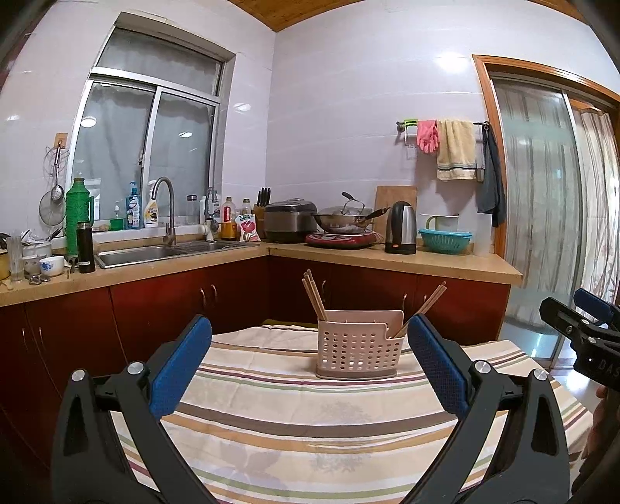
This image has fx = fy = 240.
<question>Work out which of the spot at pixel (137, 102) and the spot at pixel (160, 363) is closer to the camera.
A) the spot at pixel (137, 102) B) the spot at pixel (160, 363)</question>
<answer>B</answer>
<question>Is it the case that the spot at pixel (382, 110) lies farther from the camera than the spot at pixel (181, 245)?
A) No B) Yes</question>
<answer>B</answer>
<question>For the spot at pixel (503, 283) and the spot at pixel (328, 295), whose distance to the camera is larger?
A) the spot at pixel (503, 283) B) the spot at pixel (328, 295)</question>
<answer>B</answer>
